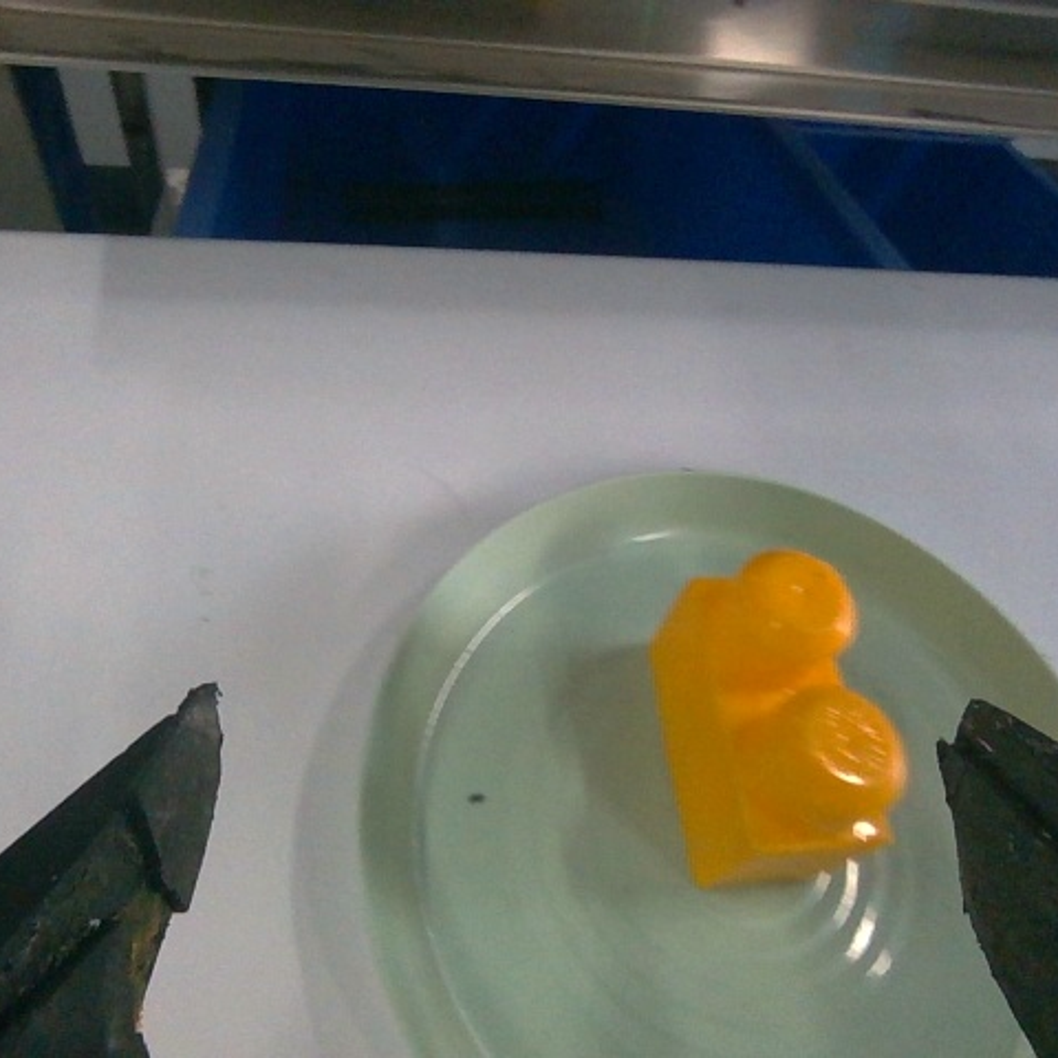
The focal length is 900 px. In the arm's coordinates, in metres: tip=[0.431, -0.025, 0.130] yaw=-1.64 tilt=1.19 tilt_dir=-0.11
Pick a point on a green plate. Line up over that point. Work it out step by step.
Green plate: at (545, 926)
Going straight down, the gripper lands at: (489, 967)
Gap right in the picture ≈ 0.011 m
Gap up in the picture ≈ 0.009 m
Picture right, in the arm's axes = (cos(yaw), sin(yaw)) = (cos(-1.64), sin(-1.64)) = (-0.069, -0.998)
Picture up, in the arm's axes = (-sin(yaw), cos(yaw)) = (0.998, -0.069)
Move = gap right × picture right + gap up × picture up = 0.011 × (-0.069, -0.998) + 0.009 × (0.998, -0.069) = (0.008, -0.012) m
New position = tip + move = (0.431, -0.025) + (0.008, -0.012) = (0.439, -0.037) m
Distance to move = √(0.008² + (-0.012)²) = 0.014 m
Lined up before the move (within 0.02 m)? 0.014 < 0.02, so yes
